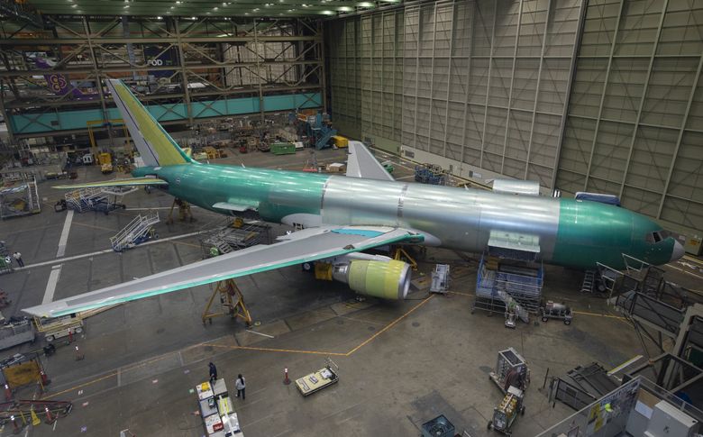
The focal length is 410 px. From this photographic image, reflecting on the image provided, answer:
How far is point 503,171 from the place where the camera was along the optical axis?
37.3 m

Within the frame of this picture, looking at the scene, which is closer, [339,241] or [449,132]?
[339,241]

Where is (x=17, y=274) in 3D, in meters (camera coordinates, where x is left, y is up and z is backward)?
(20.88, -3.49, -25.48)

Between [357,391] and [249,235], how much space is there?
1342 centimetres

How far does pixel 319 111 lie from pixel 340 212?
4671 cm

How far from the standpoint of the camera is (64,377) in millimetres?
16969

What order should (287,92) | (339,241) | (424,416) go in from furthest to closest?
(287,92) > (339,241) > (424,416)

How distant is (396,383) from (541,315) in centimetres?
879

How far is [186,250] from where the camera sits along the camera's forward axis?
27859 millimetres

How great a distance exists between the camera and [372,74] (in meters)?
54.1

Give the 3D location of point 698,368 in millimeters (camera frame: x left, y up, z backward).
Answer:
(-10996, -4735, -12898)

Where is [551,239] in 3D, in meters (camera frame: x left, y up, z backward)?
(-10.13, -1.05, -20.67)

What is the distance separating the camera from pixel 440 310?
20.8m

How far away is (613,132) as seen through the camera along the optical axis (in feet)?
94.4

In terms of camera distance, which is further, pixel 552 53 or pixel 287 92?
pixel 287 92

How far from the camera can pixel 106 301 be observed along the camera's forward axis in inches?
562

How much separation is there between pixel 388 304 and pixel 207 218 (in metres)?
19.1

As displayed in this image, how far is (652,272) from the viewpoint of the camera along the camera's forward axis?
17.7 m

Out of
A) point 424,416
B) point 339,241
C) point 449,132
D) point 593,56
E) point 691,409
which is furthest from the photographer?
point 449,132

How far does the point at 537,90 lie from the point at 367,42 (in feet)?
92.4

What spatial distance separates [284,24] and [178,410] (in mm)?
60561

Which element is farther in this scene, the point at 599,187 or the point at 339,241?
the point at 599,187

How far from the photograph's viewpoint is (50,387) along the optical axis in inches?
645
